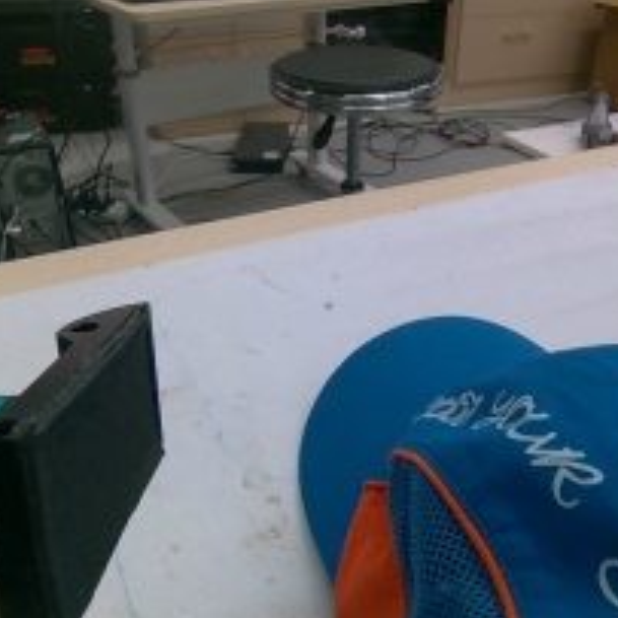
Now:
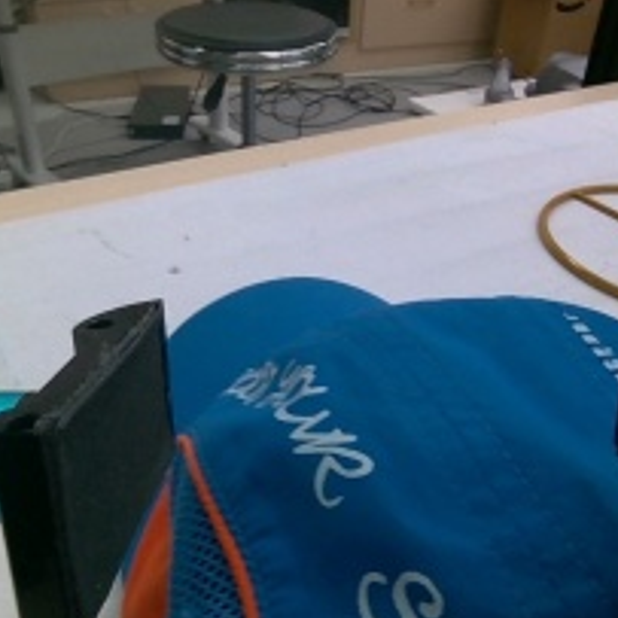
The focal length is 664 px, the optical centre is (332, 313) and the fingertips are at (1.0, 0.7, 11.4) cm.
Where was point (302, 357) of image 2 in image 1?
[514, 389]
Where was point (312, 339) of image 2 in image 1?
[510, 373]
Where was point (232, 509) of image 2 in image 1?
[475, 509]
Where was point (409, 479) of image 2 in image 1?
out of view
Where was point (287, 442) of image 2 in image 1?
[523, 457]
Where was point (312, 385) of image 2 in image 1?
[534, 411]
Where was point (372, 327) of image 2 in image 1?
[578, 365]
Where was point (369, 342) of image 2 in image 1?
[579, 378]
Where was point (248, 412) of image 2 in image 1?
[468, 432]
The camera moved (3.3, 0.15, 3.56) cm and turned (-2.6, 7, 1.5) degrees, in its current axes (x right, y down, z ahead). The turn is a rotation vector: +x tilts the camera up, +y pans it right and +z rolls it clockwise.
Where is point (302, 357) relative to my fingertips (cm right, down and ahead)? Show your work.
Same point in image 1: (514, 389)
Lens distortion: small
Corrected for the turn = (514, 389) rotated by (2.6, -7, -1.5) degrees = (430, 353)
Disparity in x = 430 − 302 = 128 px
Pixels from centre = 430 − 332 = 98 px
Depth = (focal length × move right − pixels from centre × move ahead) / disparity = (664 × 3.3 − 98 × 3.56) / 128 = (2191.2 − 348.88) / 128 = 1842.32 / 128 = 14.4 cm
Right of the camera = (x − centre x) × depth / focal length = (302 − 332) × 14.4 / 664 = -0.7 cm
Down from the camera = (y − centre y) × depth / focal length = (357 − 313) × 14.4 / 664 = 1.0 cm
Offset = (right, down, depth) − fingertips = (-0.7, 1.0, 14.4) − (1.0, 0.7, 11.4) = (-1.7, 0.3, 3.0) cm
Would closing now pinch that exact spot? no
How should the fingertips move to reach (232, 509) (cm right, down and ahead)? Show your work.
Same point in image 1: (475, 509)
Lens distortion: small
Corrected for the turn = (475, 509) rotated by (2.6, -7, -1.5) degrees = (395, 471)
Disparity in x = 395 − 232 = 163 px
Pixels from centre = 395 − 332 = 63 px
Depth = (focal length × move right − pixels from centre × move ahead) / disparity = (664 × 3.3 − 63 × 3.56) / 163 = (2191.2 − 224.28) / 163 = 1966.92 / 163 = 12.1 cm
Right of the camera = (x − centre x) × depth / focal length = (232 − 332) × 12.1 / 664 = -1.8 cm
Down from the camera = (y − centre y) × depth / focal length = (509 − 313) × 12.1 / 664 = 3.6 cm
Offset = (right, down, depth) − fingertips = (-1.8, 3.6, 12.1) − (1.0, 0.7, 11.4) = (-2.8, 2.9, 0.7) cm
Would closing now pinch that exact spot? no
